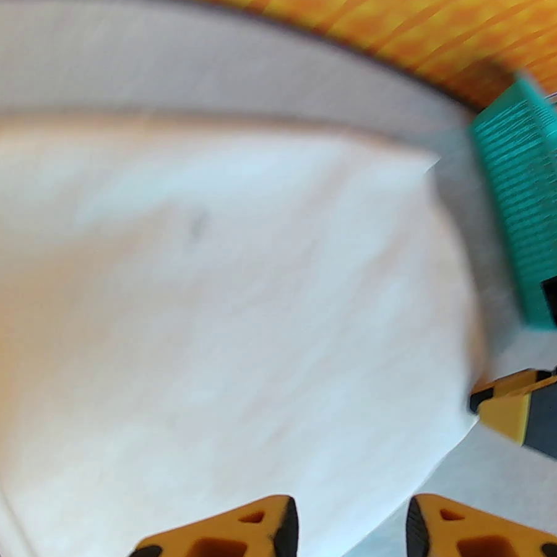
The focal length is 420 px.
- the white cloth at (196, 319) approach depth from the gripper tips: 4.2 inches
- the white cloth at (196, 319) side-to-side offset from the jaws: Left: 2.3 inches
